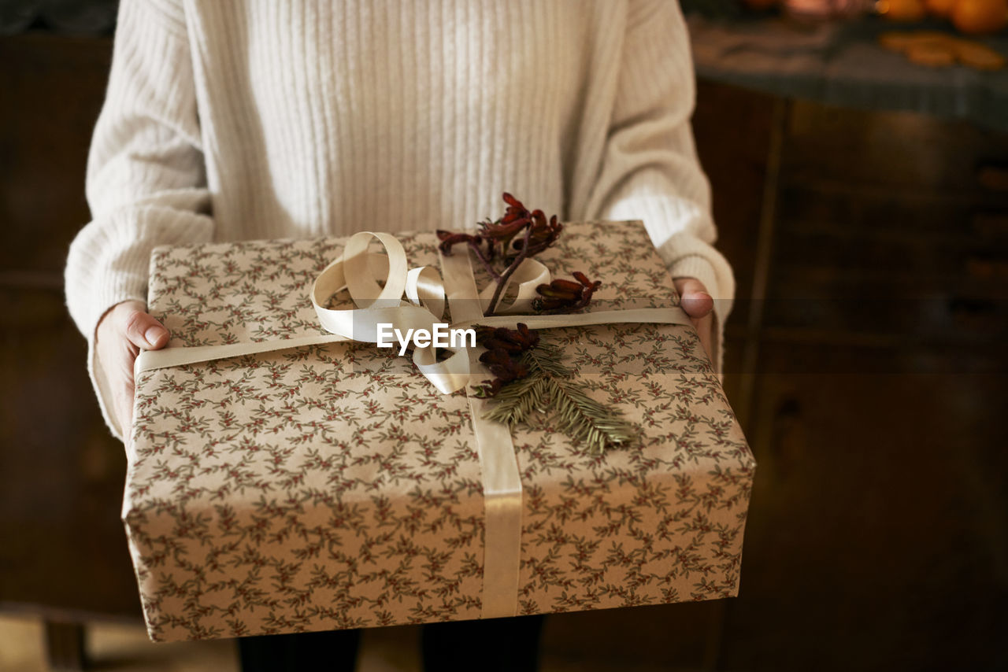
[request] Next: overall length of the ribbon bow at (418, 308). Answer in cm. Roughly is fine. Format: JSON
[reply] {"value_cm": 16}
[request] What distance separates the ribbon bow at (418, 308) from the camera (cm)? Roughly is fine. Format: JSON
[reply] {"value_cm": 88}
